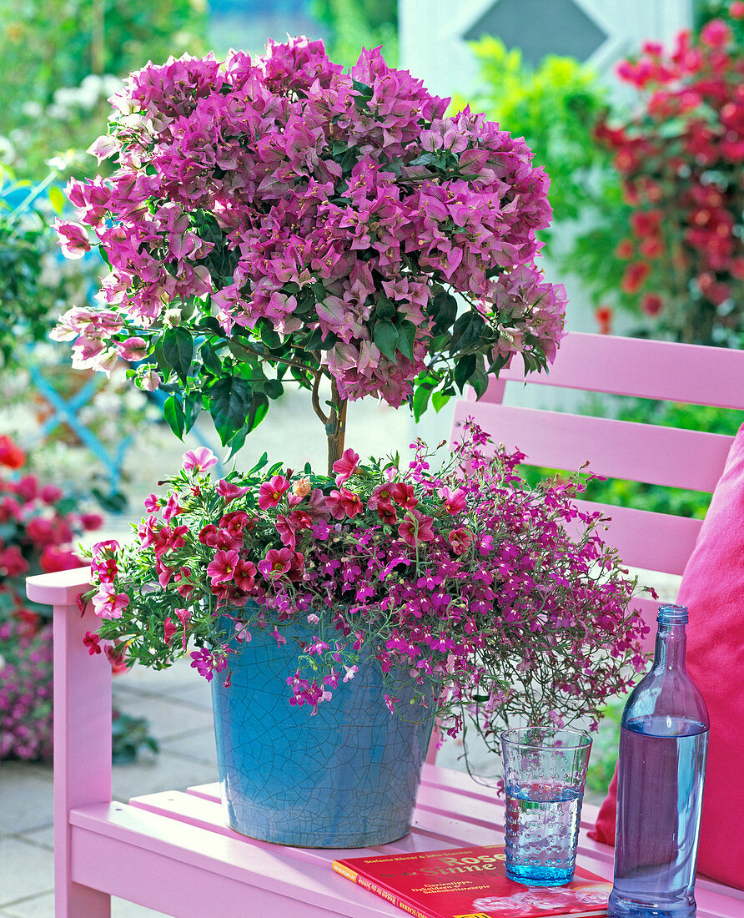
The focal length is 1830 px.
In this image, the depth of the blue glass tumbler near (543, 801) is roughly 1682 mm.
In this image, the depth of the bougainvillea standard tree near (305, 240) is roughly 1659 mm.
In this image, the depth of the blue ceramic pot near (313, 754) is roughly 1725 mm.
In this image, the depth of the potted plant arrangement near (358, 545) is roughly 1659 mm.
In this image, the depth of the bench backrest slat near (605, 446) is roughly 2136 mm.
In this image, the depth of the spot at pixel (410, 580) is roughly 1666 mm.
